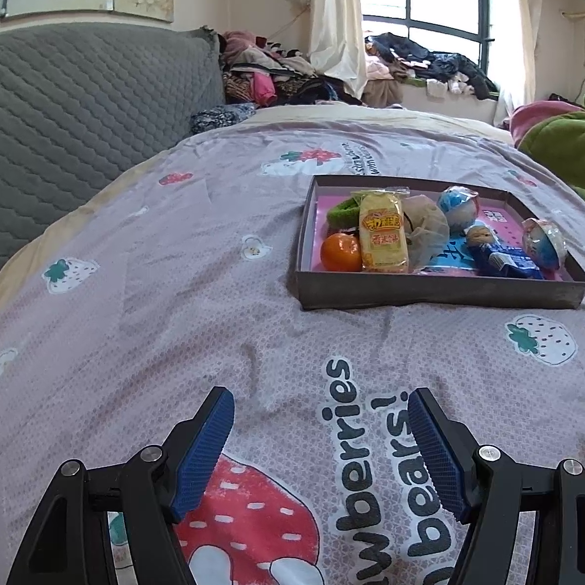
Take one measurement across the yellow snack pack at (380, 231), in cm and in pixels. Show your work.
True size ≈ 3.9 cm
Edge pixels: (359, 234), (404, 229)
Apparent size = √((404 - 359)² + (234 - 229)²) = 45 px
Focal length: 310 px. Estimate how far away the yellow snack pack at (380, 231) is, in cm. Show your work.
Depth = focal length · true size / apparent size = 310 · 3.9 / 45 = 26.9 cm
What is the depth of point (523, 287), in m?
0.23
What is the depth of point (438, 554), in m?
0.10
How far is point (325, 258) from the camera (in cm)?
26.3
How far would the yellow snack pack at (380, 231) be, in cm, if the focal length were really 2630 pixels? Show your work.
Depth = focal length · true size / apparent size = 2630 · 3.9 / 45 = 227.9 cm
